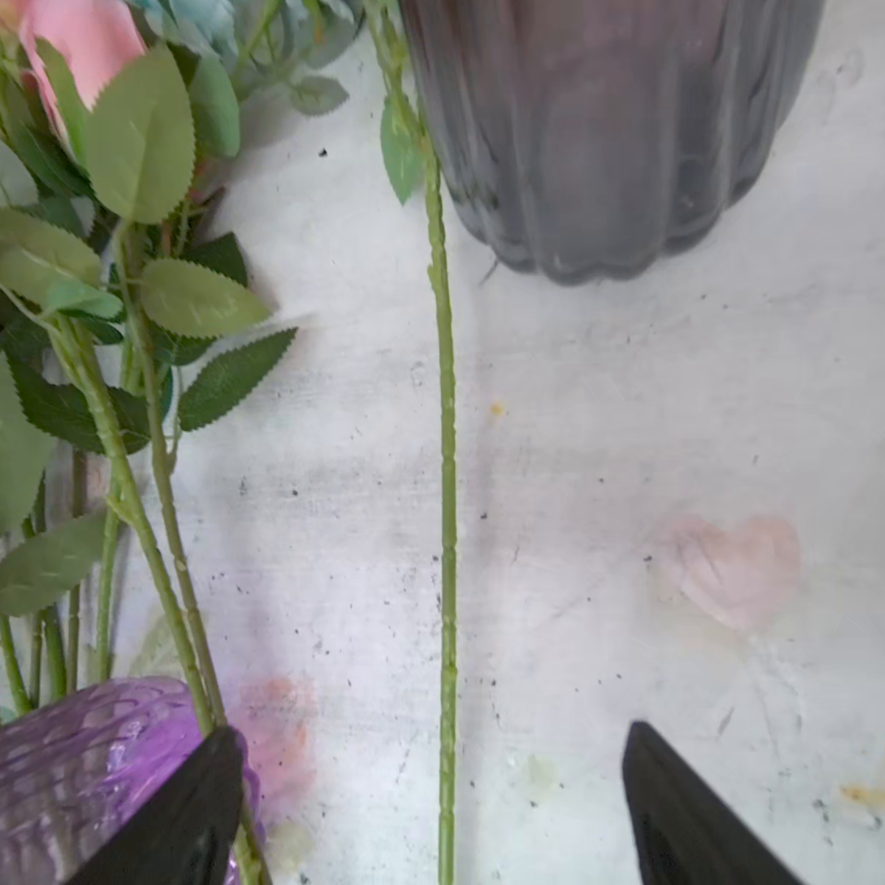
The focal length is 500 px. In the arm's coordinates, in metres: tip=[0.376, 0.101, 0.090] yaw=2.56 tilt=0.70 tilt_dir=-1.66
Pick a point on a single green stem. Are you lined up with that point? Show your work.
Single green stem: pixel (448, 498)
Going straight down, the gripper lands at: (520, 653)
Gap right in the image ≈ -0.023 m
Gap up in the image ≈ 0.050 m
Image right, in the arm's axes = (cos(yaw), sin(yaw)) = (cos(2.56), sin(2.56)) = (-0.836, 0.549)
Image up, in the arm's axes = (-sin(yaw), cos(yaw)) = (-0.549, -0.836)
Move = gap right * image right + gap up * image up = -0.023 * (-0.836, 0.549) + 0.050 * (-0.549, -0.836) = (-0.008, -0.054) m
Target = tip + move = (0.376, 0.101) + (-0.008, -0.054) = (0.368, 0.047) m
Length of the move = sqrt((-0.008)^2 + (-0.054)^2) = 0.055 m
Lined up (within 0.02 m)? 0.055 >= 0.02, so no
